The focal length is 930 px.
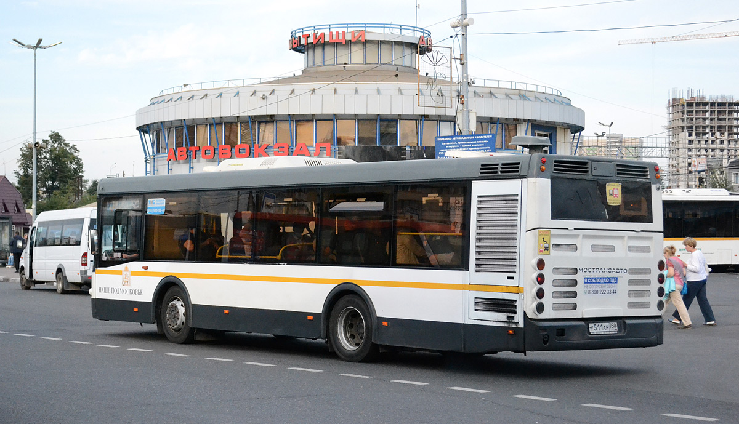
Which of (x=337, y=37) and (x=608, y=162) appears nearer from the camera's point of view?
(x=608, y=162)

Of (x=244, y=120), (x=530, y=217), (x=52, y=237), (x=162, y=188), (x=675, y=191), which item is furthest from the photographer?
(x=244, y=120)

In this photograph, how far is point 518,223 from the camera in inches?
415

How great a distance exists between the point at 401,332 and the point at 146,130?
163 ft

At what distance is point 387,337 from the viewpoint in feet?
38.7

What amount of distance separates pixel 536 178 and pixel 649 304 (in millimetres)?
2304

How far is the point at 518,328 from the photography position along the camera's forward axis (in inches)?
410

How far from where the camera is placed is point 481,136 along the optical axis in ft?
103

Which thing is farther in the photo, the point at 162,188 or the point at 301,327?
the point at 162,188

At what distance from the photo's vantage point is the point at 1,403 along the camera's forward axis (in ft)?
29.3

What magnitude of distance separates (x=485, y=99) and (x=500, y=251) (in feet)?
137

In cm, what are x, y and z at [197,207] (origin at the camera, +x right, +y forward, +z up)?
(-271, 1470, 7)

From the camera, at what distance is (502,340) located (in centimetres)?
1057

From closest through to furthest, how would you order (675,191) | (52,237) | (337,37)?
(52,237)
(675,191)
(337,37)

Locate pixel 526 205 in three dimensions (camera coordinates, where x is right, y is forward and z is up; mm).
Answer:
(1779, 10508, 77)

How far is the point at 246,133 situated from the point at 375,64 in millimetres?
13027

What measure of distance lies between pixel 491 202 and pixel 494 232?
1.19 ft

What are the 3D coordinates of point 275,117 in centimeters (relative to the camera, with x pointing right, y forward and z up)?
(-522, 5169, 524)

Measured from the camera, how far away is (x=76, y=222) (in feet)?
97.6

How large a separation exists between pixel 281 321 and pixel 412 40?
52.2 m

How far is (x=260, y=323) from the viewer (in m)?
13.5

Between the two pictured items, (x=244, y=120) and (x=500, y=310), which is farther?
(x=244, y=120)

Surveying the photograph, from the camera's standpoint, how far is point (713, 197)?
38.8 meters
